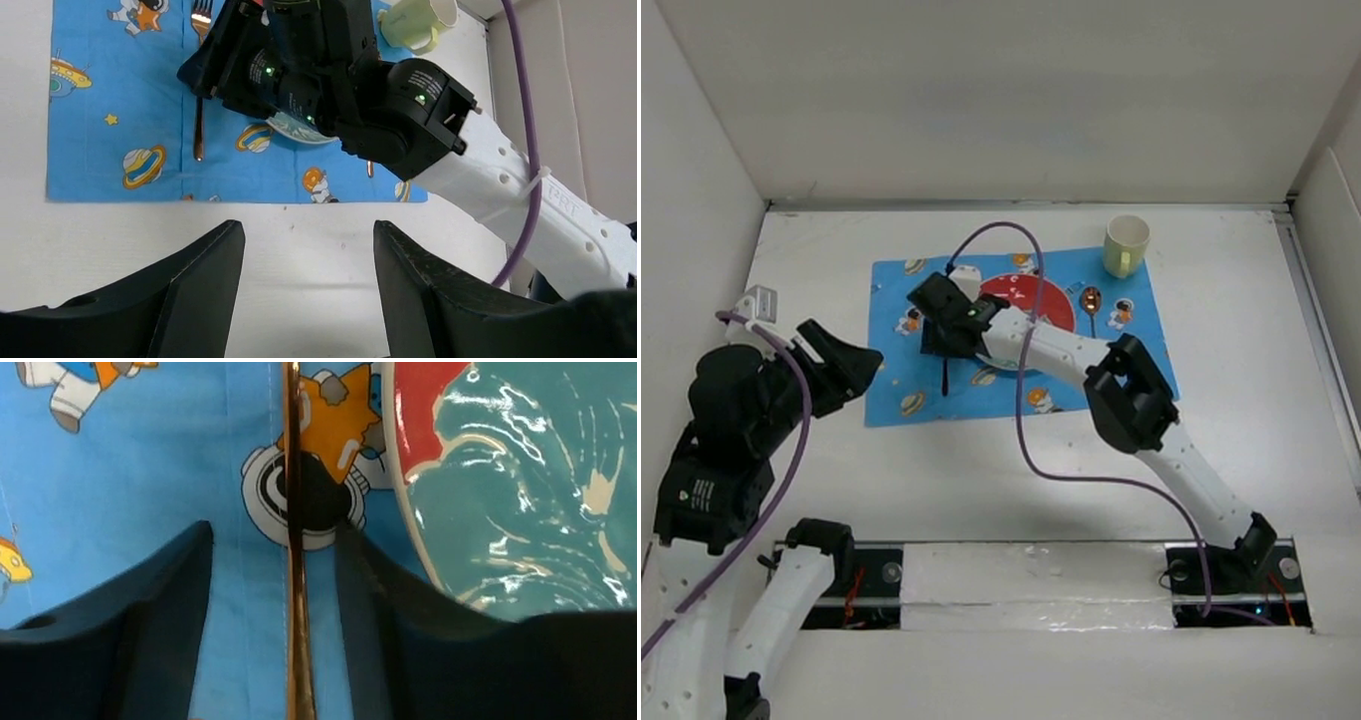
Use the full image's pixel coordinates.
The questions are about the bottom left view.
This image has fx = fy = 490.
**Tell me if the tool tip is pointed at the red-and-teal plate near (546, 416) with no more than 4 cm of miss.**
no

